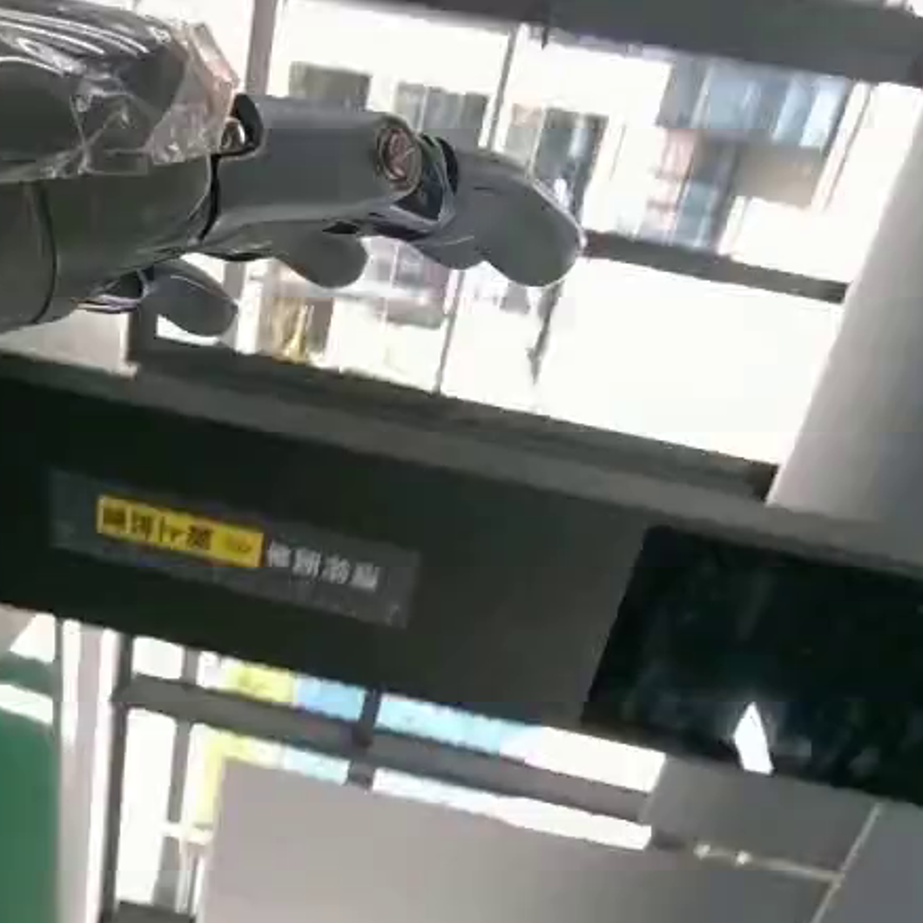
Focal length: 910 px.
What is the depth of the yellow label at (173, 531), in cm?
52.0
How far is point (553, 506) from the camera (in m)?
0.46
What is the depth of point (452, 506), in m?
0.47
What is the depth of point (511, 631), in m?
0.49
